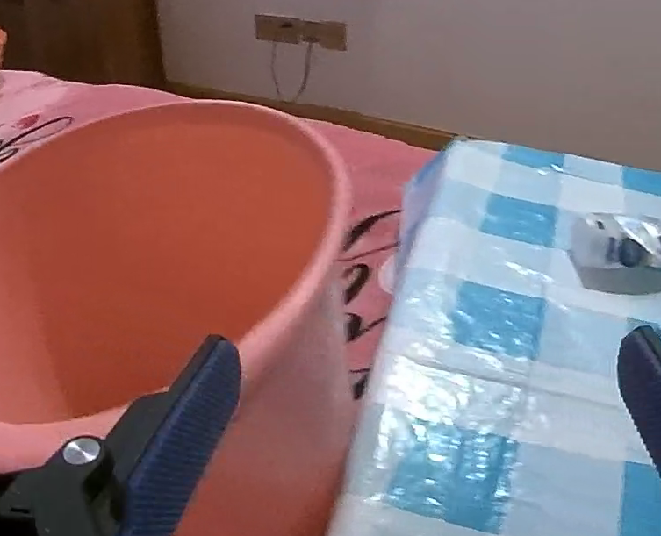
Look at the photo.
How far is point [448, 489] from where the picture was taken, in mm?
236 millimeters.
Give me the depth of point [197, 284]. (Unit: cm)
33.5 centimeters.
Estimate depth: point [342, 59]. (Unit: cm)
160.5 centimeters.
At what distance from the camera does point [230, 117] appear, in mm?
275 millimeters.
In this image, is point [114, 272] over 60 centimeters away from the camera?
No.
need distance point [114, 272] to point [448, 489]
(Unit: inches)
9.1 inches.
